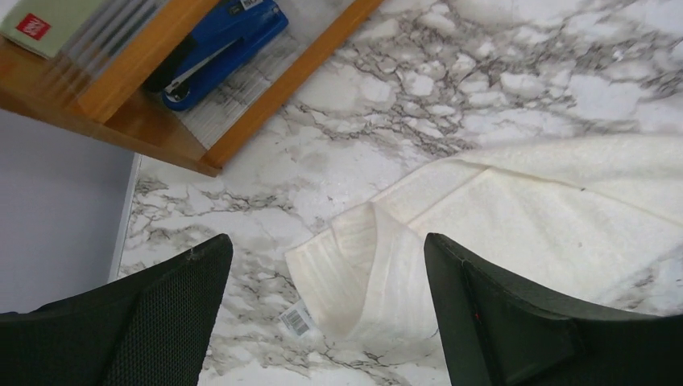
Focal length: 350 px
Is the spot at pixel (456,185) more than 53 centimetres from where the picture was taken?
no
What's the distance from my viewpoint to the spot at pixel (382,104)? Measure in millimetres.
340 millimetres
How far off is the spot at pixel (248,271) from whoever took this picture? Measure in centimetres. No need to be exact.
34 centimetres
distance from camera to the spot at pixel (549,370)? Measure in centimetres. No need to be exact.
6 centimetres
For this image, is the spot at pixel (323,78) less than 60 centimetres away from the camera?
yes
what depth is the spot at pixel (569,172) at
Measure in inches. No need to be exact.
12 inches
